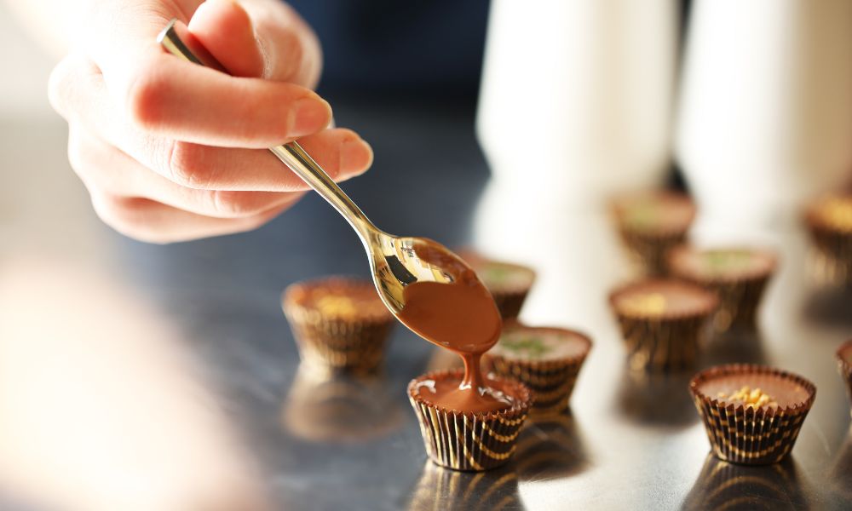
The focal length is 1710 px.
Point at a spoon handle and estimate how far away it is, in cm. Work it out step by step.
Location: (279, 151)
Edge pixels: (167, 25), (371, 232)
Size in the image = √((371 − 167)² + (232 − 25)²) = 291 px
Real size ≈ 7.3 cm
Depth = focal length × real size / size in the image = 1710 × 7.3 / 291 = 42.9 cm
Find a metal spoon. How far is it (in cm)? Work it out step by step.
Location: (377, 242)
Edge pixels: (167, 27), (448, 283)
Size in the image = √((448 − 167)² + (283 − 27)²) = 380 px
Real size ≈ 10.0 cm
Depth = focal length × real size / size in the image = 1710 × 10.0 / 380 = 45.0 cm
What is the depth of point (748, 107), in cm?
65.1
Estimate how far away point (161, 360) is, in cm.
53.8
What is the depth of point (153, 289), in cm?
60.7
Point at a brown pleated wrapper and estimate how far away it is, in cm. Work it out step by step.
Location: (750, 421)
Edge pixels: (693, 399), (798, 432)
Size in the image = √((798 − 693)² + (432 − 399)²) = 110 px
Real size ≈ 2.9 cm
Depth = focal length × real size / size in the image = 1710 × 2.9 / 110 = 45.1 cm
